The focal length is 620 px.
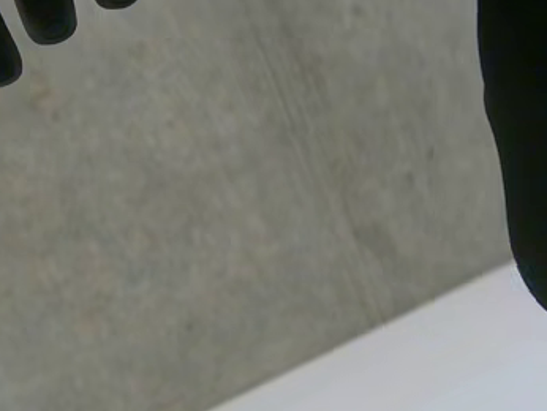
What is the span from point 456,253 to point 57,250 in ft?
1.543

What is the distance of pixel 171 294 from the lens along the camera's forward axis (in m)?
0.692

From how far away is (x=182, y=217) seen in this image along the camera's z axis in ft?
2.256

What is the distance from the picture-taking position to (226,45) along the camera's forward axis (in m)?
0.683

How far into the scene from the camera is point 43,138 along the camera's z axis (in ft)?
2.115

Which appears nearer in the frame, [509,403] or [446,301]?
[509,403]

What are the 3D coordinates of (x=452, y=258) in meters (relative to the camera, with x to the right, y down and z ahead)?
(0.218, 0.065, 0.772)

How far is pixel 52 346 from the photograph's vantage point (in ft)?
2.187

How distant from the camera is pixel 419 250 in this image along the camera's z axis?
760 millimetres

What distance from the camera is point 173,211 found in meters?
0.684

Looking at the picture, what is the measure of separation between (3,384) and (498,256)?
1.981 feet

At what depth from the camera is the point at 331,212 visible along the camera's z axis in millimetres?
729

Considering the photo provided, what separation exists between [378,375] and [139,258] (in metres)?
0.286

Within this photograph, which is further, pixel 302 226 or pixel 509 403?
pixel 302 226

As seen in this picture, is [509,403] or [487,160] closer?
[509,403]

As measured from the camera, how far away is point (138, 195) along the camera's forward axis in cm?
67.4

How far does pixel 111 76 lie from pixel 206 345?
318 mm

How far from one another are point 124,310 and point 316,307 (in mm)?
224

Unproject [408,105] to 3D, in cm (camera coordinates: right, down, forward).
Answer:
(15.7, -11.7, 74.0)

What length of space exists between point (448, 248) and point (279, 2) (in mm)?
355

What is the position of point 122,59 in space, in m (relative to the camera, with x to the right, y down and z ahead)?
(-0.162, -0.156, 0.657)
